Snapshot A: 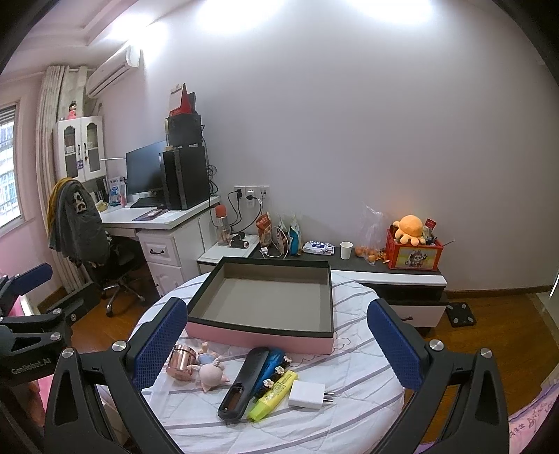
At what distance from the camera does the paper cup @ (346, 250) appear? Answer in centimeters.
121.0
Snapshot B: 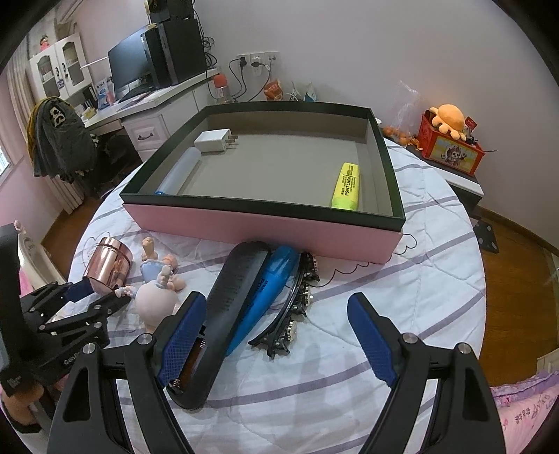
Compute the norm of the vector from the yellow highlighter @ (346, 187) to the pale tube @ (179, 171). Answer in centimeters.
20.9
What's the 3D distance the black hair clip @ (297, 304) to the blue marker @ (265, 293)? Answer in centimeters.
2.6
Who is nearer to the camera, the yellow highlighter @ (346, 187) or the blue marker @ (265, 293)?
blue marker
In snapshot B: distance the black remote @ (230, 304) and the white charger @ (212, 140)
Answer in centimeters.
25.0
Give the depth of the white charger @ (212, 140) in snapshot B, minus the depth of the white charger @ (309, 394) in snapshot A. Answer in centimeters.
4.5
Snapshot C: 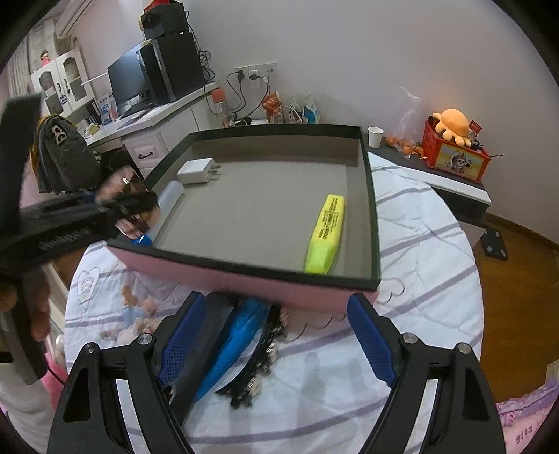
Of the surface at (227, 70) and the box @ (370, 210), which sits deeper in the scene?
surface at (227, 70)
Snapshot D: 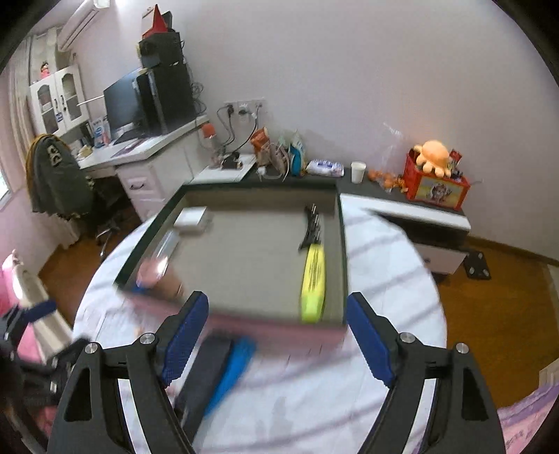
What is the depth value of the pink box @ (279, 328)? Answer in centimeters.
18.9
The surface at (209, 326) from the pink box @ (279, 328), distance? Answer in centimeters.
8.5
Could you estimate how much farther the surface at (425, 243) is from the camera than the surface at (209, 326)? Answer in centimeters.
62.2
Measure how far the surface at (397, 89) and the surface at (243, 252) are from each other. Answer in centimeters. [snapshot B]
110.3
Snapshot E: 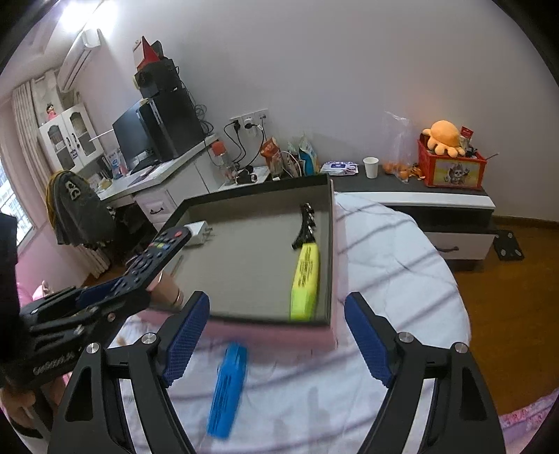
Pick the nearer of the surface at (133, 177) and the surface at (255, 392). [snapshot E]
surface at (255, 392)
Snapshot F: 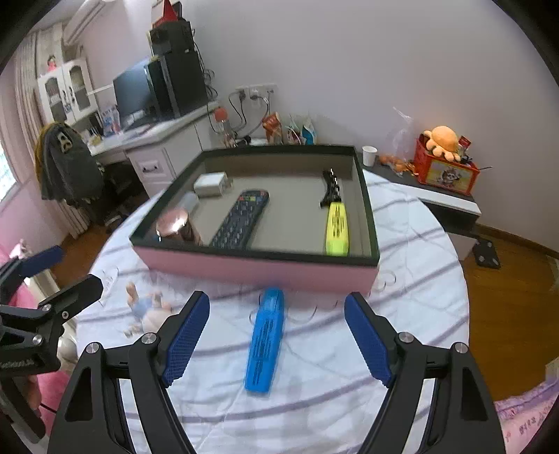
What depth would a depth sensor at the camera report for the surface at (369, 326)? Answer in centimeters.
8.1
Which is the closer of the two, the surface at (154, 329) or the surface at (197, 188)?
surface at (154, 329)
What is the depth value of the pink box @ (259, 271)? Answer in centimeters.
20.5
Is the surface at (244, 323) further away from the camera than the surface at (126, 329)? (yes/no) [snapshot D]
No.
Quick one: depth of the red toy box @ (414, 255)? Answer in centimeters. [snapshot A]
101.9
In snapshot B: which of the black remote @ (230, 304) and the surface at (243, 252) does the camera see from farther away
surface at (243, 252)
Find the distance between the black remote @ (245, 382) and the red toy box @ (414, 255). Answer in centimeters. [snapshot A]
111.6
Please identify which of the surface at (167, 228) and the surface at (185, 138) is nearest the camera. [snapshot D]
surface at (167, 228)
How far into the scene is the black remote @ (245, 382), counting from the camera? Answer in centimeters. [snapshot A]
27.0
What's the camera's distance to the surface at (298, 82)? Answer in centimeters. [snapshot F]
89.4
